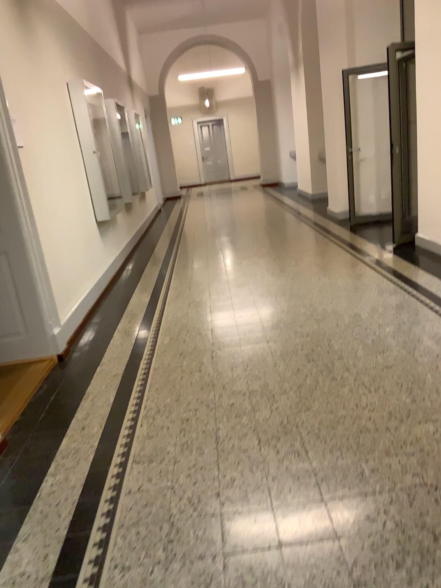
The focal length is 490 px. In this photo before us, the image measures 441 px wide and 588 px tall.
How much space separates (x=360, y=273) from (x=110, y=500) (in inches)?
133

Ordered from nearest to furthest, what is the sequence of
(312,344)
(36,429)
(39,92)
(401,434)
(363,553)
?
1. (363,553)
2. (401,434)
3. (36,429)
4. (312,344)
5. (39,92)

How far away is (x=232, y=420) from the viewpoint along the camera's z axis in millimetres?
2527

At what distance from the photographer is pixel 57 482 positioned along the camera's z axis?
87.2 inches

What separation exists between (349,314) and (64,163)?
2.99 meters

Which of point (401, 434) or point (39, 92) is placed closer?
point (401, 434)

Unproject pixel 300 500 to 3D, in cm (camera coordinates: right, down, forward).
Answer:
(31, 81, 191)

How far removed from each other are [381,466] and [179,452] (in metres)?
0.91

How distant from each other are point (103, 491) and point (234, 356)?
1.40 metres

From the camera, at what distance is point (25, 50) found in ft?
13.1

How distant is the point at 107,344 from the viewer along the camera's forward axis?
12.4 ft

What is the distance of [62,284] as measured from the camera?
4.18 meters

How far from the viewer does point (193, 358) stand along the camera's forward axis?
335 cm

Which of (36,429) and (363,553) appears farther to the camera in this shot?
(36,429)

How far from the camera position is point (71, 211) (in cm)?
468

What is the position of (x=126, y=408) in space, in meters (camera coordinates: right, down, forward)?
(-0.54, 0.66, 2.79)

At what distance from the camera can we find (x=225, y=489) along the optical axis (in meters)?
2.02

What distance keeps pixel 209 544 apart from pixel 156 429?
0.86m

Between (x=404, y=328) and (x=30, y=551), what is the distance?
261 centimetres

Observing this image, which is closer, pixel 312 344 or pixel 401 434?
pixel 401 434

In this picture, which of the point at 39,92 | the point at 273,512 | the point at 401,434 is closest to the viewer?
the point at 273,512

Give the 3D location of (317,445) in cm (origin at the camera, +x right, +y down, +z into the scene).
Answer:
(43, 70, 223)

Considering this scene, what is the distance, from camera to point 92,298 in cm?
461
